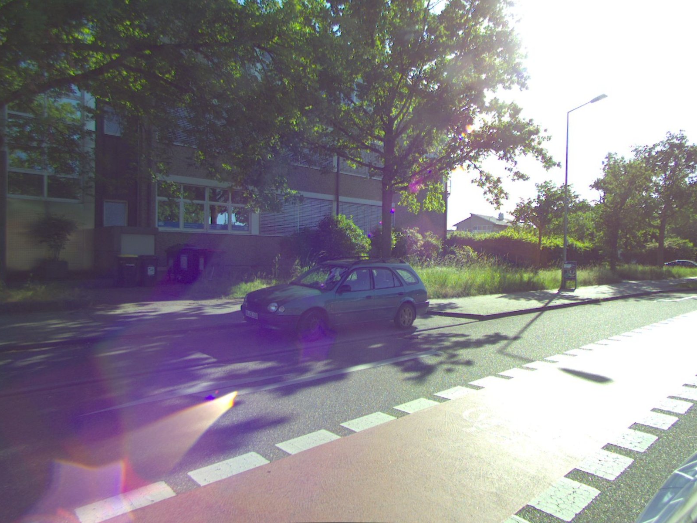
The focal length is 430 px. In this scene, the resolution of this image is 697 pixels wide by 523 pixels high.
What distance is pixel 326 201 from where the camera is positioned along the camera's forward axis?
982 inches

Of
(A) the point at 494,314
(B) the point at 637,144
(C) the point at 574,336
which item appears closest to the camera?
(C) the point at 574,336

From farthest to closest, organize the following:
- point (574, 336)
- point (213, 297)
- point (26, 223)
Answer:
point (26, 223), point (213, 297), point (574, 336)

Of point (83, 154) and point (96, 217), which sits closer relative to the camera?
point (83, 154)

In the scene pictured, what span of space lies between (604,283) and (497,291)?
30.9 feet

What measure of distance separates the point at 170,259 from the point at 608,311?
15.7 m

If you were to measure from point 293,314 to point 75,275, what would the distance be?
11.1 m

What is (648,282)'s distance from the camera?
81.1ft

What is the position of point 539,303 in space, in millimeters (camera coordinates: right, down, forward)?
(5941, 1247, 13542)

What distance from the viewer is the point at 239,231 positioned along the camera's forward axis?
21.5 metres

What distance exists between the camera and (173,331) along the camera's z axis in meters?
7.90

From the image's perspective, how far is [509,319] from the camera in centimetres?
1081

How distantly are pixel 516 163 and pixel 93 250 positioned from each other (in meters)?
16.8

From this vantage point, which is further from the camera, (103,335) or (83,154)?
(83,154)

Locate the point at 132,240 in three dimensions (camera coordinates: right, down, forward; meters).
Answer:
(-7.52, -0.69, 14.92)

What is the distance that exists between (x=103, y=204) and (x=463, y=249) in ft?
65.3

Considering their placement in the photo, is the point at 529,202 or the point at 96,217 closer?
the point at 96,217

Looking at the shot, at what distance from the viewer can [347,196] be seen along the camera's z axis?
25816 mm

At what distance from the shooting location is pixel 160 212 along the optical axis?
21.9m

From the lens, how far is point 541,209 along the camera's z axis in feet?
77.5

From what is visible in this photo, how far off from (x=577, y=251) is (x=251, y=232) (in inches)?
991

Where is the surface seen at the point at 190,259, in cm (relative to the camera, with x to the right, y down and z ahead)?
(-594, -7, 1617)

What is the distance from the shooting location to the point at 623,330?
919 centimetres
